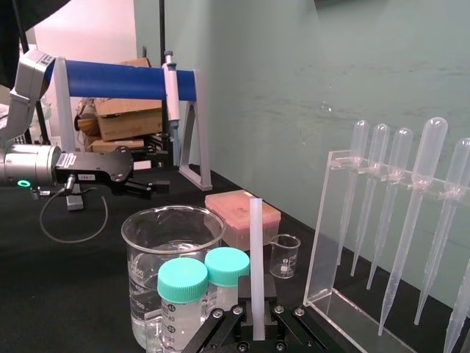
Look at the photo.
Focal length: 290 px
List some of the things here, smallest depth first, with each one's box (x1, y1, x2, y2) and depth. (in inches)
centrifuge tube with teal cap: [157, 257, 208, 353]; 7.3 in
plastic transfer pipette: [414, 138, 470, 325]; 8.0 in
centrifuge tube with teal cap: [205, 247, 250, 315]; 8.2 in
plastic transfer pipette: [378, 118, 447, 335]; 8.2 in
white micropipette: [366, 128, 413, 290]; 9.2 in
plastic transfer pipette: [351, 124, 389, 276]; 10.0 in
plastic transfer pipette: [337, 120, 369, 265]; 10.7 in
small glass beaker: [121, 206, 225, 349]; 12.0 in
clear acrylic rack: [304, 150, 470, 353]; 12.5 in
small glass beaker: [270, 234, 301, 279]; 15.0 in
pink plastic box: [205, 190, 281, 251]; 18.9 in
cardboard box: [91, 139, 144, 153]; 69.4 in
cardboard box: [95, 58, 162, 141]; 71.3 in

